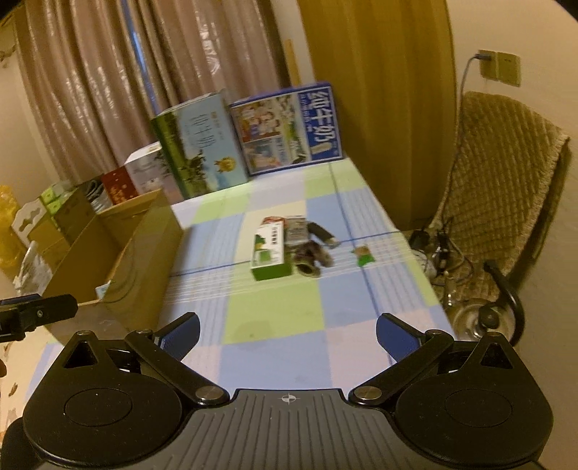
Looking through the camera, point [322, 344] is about 33.9 cm away.
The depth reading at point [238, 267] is 49.4 cm.
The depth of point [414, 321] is 32.6 cm.
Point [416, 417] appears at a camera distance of 4.5 cm.
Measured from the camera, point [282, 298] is 41.7 cm away.
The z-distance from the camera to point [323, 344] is 33.8 cm.
